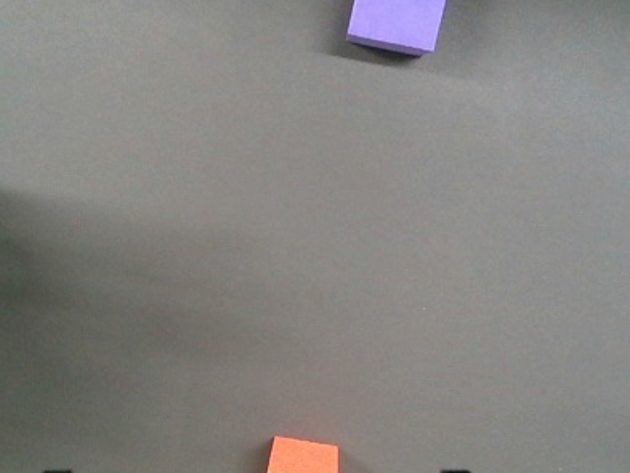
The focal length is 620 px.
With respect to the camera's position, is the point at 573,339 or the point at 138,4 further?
the point at 573,339

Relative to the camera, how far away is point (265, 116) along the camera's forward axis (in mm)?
515

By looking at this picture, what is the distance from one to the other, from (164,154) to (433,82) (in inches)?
9.00

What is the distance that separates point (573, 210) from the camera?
0.523m

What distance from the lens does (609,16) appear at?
0.492 metres

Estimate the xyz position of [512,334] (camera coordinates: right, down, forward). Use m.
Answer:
(0.172, 0.086, 0.546)

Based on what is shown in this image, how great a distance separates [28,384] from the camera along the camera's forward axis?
1.878 ft

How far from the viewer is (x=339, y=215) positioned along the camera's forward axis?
1.740 ft

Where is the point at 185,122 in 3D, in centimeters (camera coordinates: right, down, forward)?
(-10.9, -9.4, 51.8)

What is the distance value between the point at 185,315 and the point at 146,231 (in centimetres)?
8.2

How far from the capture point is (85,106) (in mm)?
518

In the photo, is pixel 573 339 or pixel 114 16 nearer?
pixel 114 16

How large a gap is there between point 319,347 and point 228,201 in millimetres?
153

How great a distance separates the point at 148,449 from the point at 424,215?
1.120 ft

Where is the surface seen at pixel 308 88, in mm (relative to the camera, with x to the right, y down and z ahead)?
(-6, -119, 510)

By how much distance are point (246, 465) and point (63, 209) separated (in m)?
0.293

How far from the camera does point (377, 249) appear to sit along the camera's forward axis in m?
0.535

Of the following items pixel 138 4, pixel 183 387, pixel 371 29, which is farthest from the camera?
pixel 183 387

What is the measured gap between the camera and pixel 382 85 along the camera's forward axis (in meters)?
0.508

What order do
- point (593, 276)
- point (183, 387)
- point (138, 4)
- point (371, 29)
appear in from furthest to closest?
point (183, 387) > point (593, 276) > point (138, 4) > point (371, 29)

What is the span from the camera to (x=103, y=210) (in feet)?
1.758

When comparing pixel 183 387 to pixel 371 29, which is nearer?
pixel 371 29

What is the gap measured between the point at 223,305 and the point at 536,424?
0.303 metres
